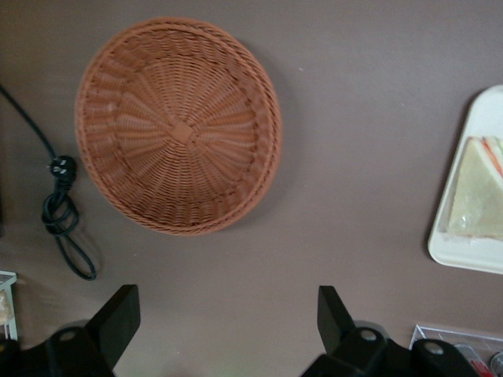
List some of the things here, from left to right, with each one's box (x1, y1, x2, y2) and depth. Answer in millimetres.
- black power cord: [0, 84, 97, 280]; 527 mm
- brown wicker basket: [75, 17, 282, 235]; 446 mm
- clear plastic container: [409, 325, 503, 367]; 508 mm
- white plastic tray: [428, 86, 503, 274]; 416 mm
- wrapped sandwich: [447, 137, 503, 240]; 448 mm

